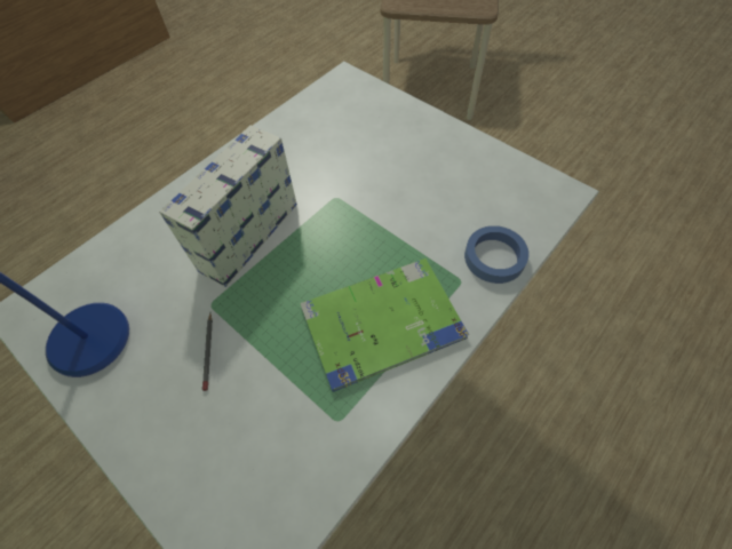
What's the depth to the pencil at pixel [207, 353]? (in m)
It's 0.692 metres away.
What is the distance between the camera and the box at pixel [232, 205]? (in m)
The depth is 0.682 metres.
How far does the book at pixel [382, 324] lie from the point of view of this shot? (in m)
0.704 metres, roughly.
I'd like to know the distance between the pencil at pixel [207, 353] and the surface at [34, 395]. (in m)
About 1.106 metres apart.
